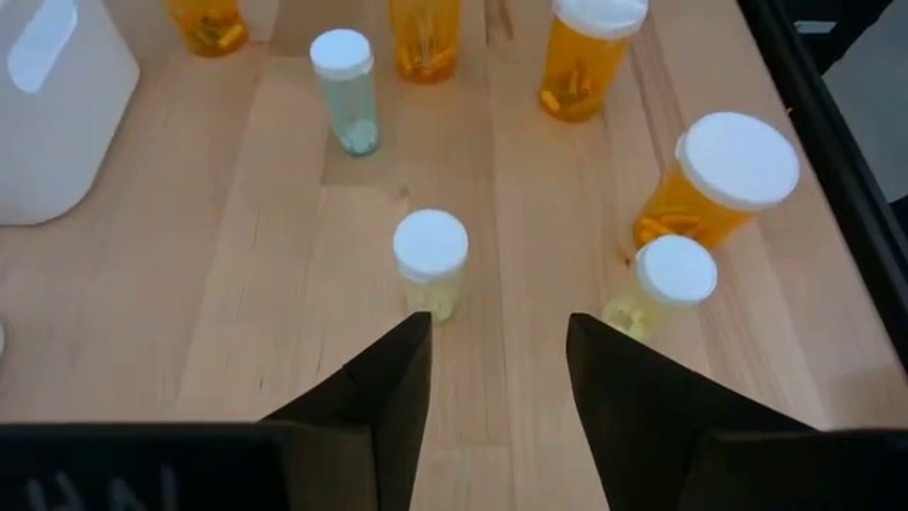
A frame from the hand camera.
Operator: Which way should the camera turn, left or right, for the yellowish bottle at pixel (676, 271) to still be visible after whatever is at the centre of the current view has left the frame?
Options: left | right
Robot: right
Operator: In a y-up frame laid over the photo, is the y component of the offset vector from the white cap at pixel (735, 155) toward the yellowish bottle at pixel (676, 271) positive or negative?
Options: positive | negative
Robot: negative
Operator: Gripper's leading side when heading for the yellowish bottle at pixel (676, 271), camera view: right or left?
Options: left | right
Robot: right
